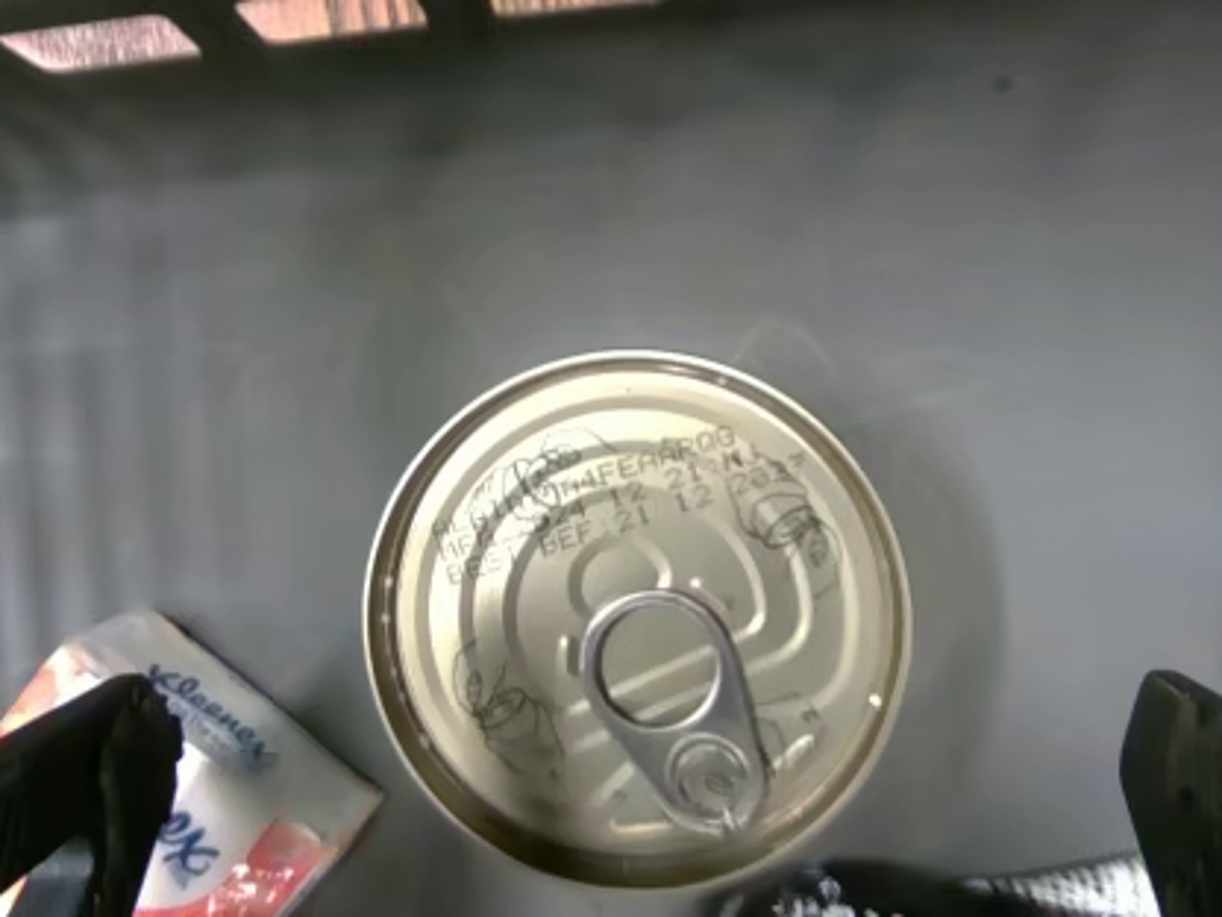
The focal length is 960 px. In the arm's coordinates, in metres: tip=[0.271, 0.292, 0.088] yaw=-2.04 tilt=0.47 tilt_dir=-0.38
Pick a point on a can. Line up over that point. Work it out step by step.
Can: at (638, 595)
Going straight down, the gripper lands at: (654, 634)
Error right in the picture ~ -0.002 m
Error up in the picture ~ 0.006 m
Picture right, in the arm's axes = (cos(yaw), sin(yaw)) = (cos(-2.04), sin(-2.04)) = (-0.452, -0.892)
Picture up, in the arm's axes = (-sin(yaw), cos(yaw)) = (0.892, -0.452)
Move = error right * picture right + error up * picture up = -0.002 * (-0.452, -0.892) + 0.006 * (0.892, -0.452) = (0.006, -0.001) m
Goal = tip + move = (0.271, 0.292) + (0.006, -0.001) = (0.277, 0.291) m
Length of the move = sqrt(0.006**2 + (-0.001)**2) = 0.006 m
Lined up to begin with (within 0.02 m)? 0.006 < 0.02, so yes
